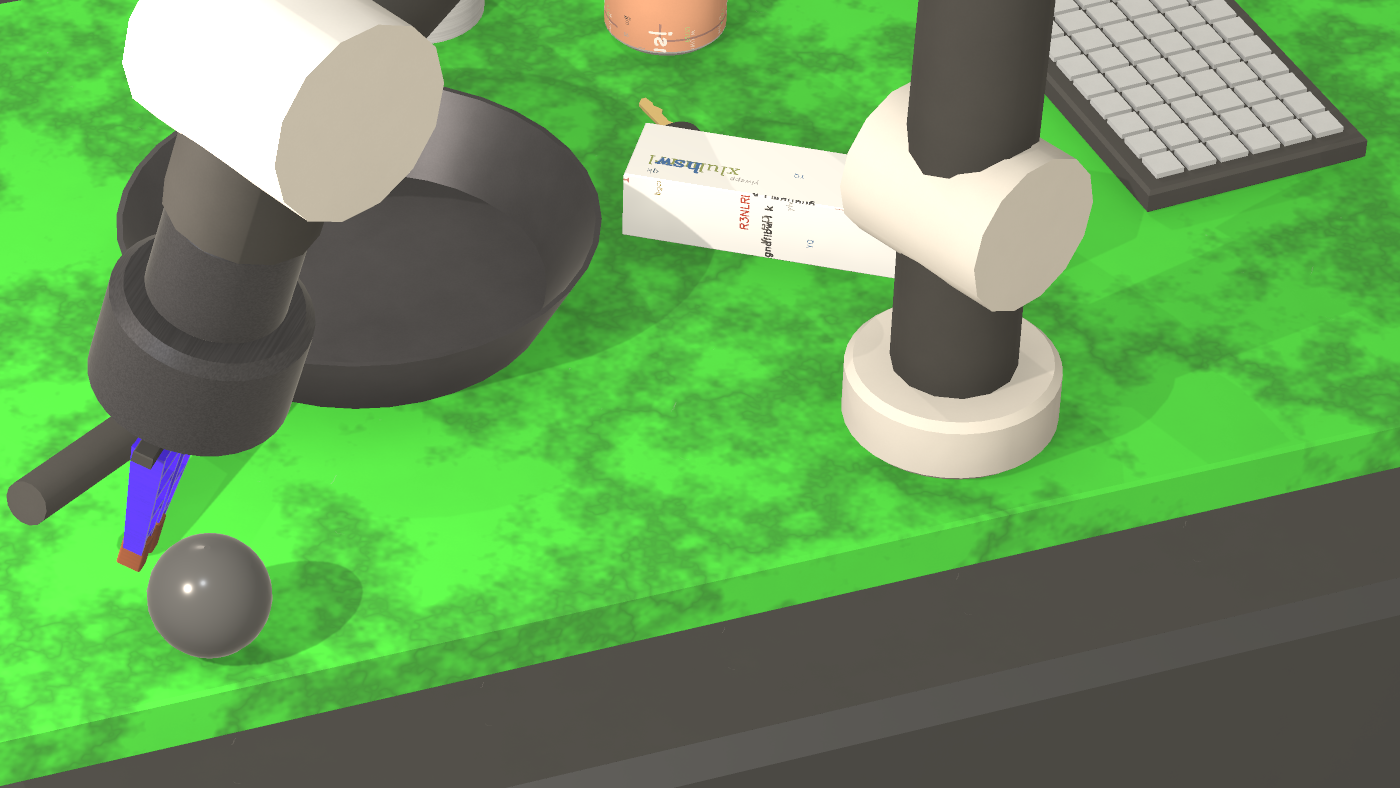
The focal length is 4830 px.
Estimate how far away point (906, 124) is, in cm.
225.4
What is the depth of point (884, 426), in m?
2.308
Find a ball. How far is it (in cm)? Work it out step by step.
Pixel: (209, 595)
Opposite edges: (147, 595), (271, 595)
Apparent size = 271 - 147 = 124 px
Real size: about 5.6 cm
Distance from the camera = focal length * real size / apparent size = 4830 * 5.6 / 124 = 218.1 cm
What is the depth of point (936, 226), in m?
2.236
